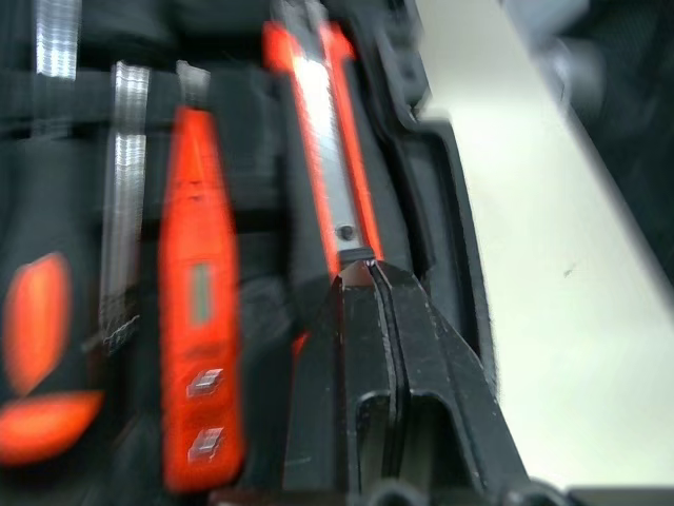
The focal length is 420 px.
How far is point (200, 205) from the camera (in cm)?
11.1
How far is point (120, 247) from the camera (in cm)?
10.5
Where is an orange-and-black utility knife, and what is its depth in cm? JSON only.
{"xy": [200, 345], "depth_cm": 10.0}
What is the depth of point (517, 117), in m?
0.17
